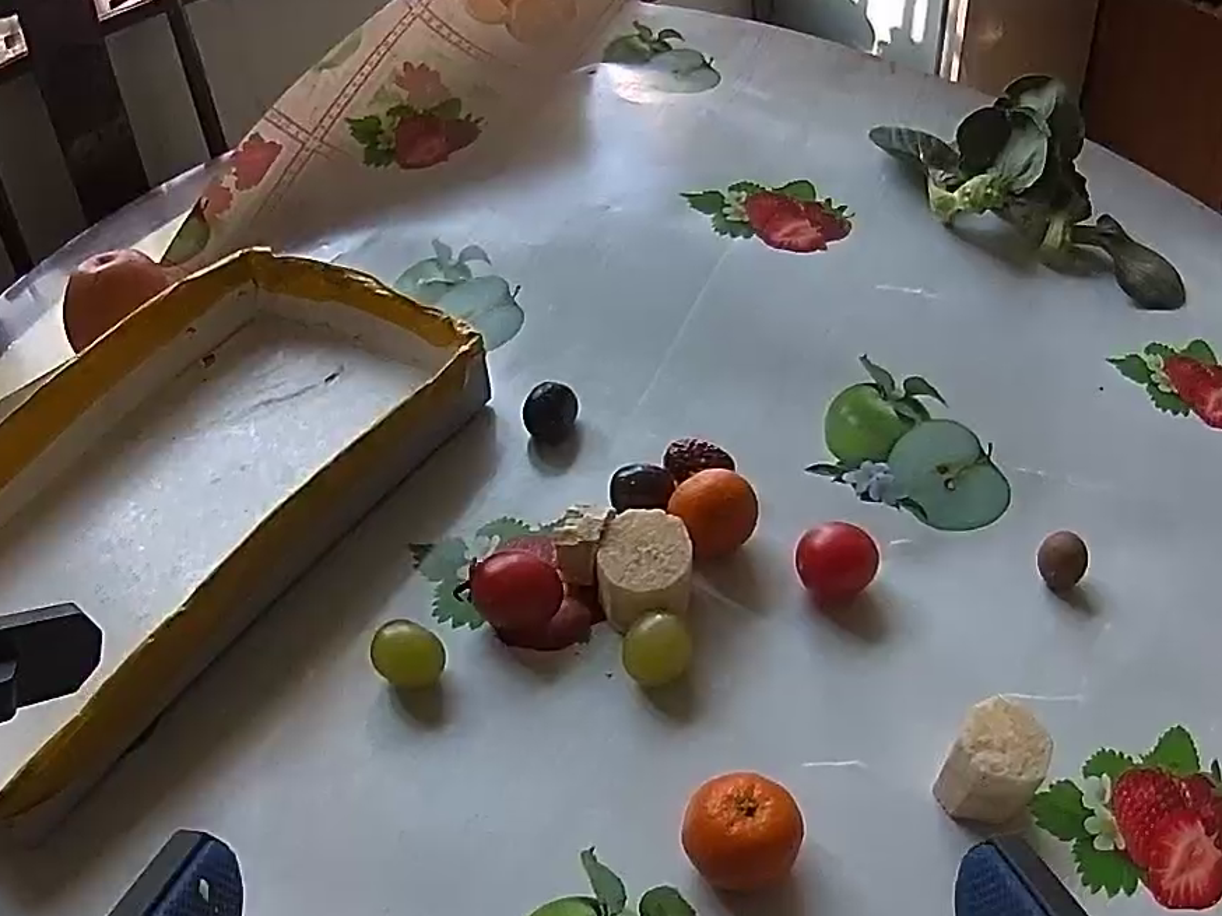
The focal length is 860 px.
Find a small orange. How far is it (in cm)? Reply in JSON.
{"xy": [738, 824], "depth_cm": 23.7}
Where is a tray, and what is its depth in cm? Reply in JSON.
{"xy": [188, 464], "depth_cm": 39.1}
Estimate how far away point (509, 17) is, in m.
0.53
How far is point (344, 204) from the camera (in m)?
0.51
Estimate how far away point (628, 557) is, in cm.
30.9
